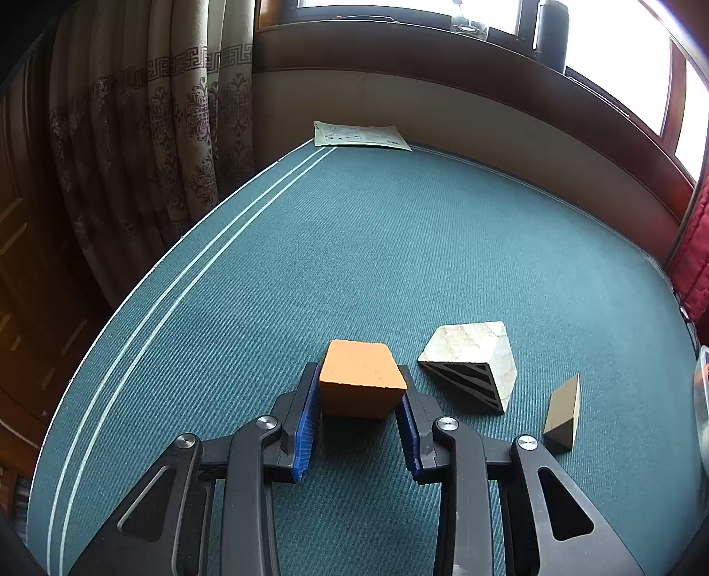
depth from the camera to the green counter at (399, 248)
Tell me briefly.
About 0.202 metres.

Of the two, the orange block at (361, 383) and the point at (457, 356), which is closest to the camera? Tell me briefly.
I'd say the orange block at (361, 383).

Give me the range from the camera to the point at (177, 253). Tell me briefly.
Roughly 0.177 metres from the viewpoint.

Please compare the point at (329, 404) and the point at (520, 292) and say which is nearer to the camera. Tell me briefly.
The point at (329, 404) sits closer.

